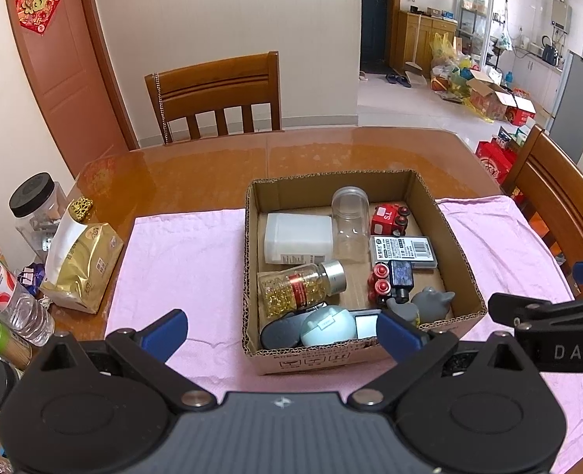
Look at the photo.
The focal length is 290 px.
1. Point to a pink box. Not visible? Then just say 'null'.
null
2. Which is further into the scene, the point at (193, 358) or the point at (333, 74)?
the point at (333, 74)
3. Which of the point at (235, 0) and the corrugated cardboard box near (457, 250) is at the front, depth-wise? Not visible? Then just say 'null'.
the corrugated cardboard box near (457, 250)
